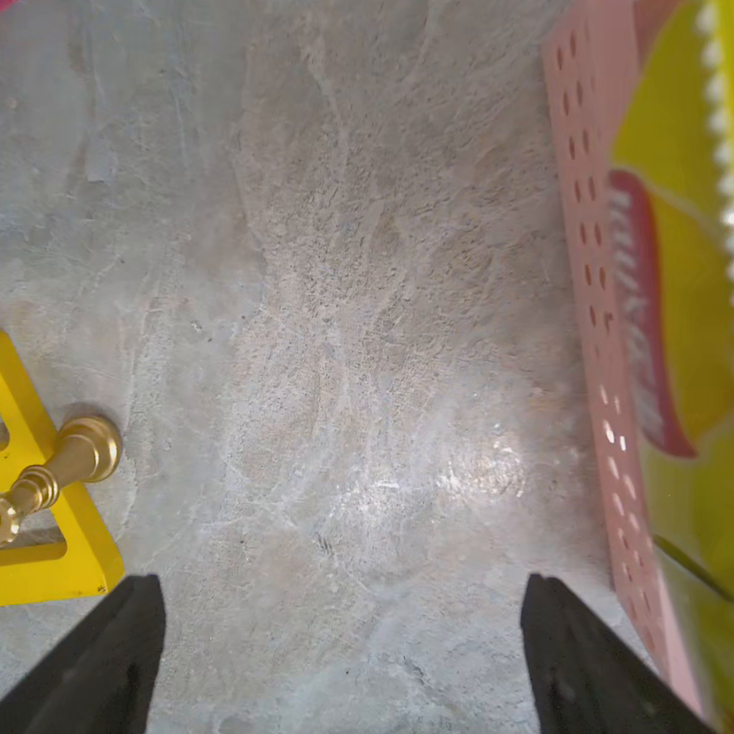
Was the camera aimed too far right to have the pink basket at pixel 616,32 centred?
Options: no | yes
no
If you counted objects on each side of the photo's vertical midline, which side's count, right or left, would include the pink basket at pixel 616,32?
Options: left | right
right
If this image were spun half a turn, would the gripper appear right of the gold knob?
Options: no | yes
no
